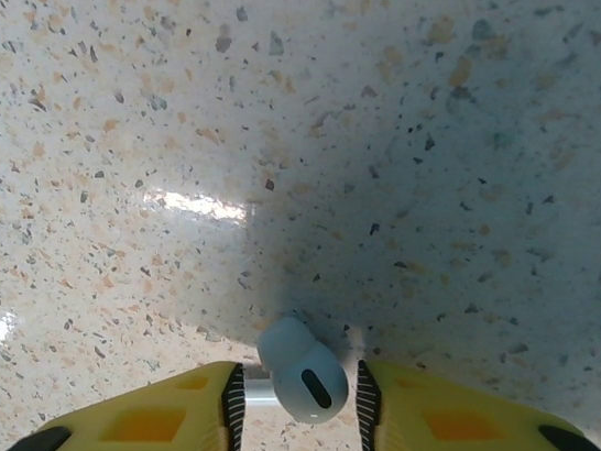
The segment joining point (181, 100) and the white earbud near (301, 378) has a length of 2.4 in.
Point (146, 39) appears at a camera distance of 3.1 in.
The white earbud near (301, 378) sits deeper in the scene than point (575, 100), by 0.9 in.
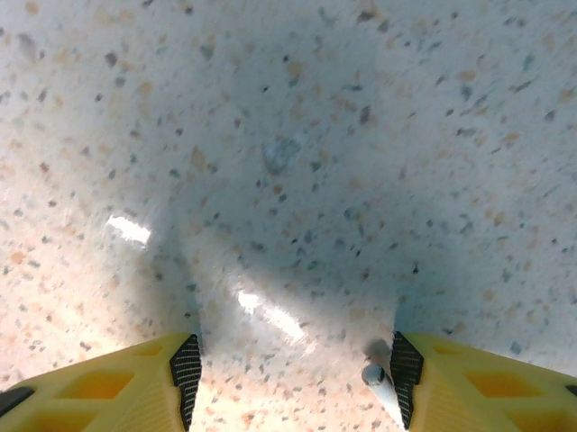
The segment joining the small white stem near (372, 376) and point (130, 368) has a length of 2.4 in.
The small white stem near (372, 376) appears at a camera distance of 3.8 in.
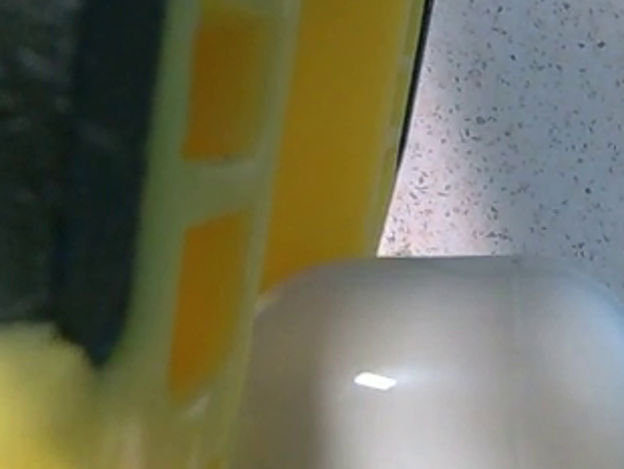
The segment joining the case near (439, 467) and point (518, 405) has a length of 0.3 in.
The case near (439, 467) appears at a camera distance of 2.7 in.
